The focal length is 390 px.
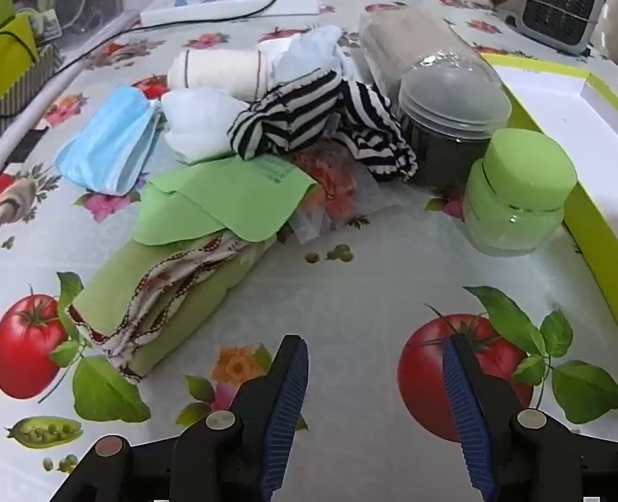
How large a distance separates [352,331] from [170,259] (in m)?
0.092

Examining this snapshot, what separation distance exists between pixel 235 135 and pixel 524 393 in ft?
0.669

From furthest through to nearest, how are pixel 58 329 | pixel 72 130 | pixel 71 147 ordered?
pixel 72 130 → pixel 71 147 → pixel 58 329

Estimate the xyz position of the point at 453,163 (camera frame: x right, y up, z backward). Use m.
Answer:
(0.086, 0.053, -0.218)

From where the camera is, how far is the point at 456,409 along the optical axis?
0.097m

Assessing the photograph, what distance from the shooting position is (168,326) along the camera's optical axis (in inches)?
6.56

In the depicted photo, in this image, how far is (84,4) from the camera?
1.452 ft

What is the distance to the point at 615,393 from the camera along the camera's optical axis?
149mm

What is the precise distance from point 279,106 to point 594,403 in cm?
23.0

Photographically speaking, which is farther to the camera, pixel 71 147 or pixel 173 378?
pixel 71 147

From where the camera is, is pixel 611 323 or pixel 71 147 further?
pixel 71 147

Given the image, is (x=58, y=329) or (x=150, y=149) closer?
(x=58, y=329)

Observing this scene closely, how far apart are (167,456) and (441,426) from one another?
4.88 inches

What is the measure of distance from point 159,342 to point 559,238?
0.241 meters

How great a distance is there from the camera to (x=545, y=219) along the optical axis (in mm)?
178

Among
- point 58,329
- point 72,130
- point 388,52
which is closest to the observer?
point 58,329

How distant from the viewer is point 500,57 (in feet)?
1.015

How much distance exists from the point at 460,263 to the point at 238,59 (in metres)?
0.223

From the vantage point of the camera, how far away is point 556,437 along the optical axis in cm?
6.2

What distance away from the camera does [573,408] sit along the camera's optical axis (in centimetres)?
14.9

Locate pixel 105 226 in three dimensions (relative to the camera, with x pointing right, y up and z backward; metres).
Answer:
(-0.136, 0.015, -0.232)

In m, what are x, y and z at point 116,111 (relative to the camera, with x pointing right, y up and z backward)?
(-0.146, 0.099, -0.249)

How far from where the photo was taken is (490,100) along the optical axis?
0.206 metres
